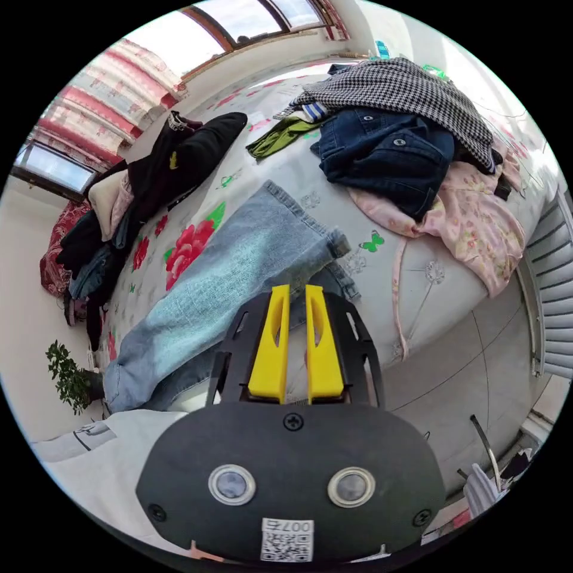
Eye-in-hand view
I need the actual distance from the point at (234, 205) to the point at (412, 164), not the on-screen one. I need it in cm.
35.0 centimetres

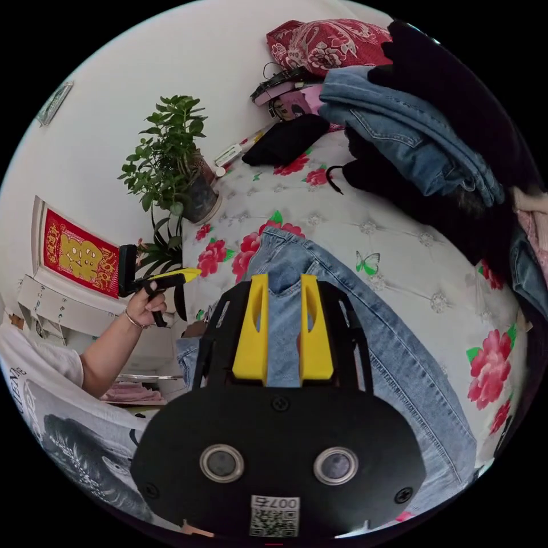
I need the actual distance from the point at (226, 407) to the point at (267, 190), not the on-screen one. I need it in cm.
54.6 centimetres

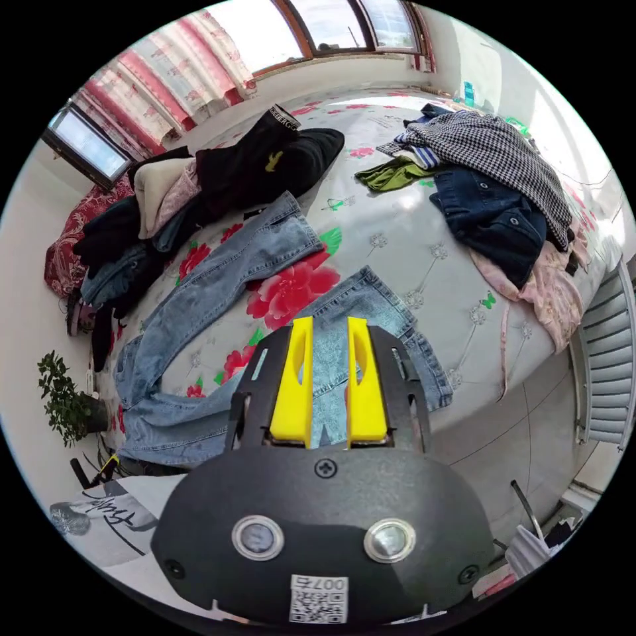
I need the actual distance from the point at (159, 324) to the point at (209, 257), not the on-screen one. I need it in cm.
24.8 centimetres

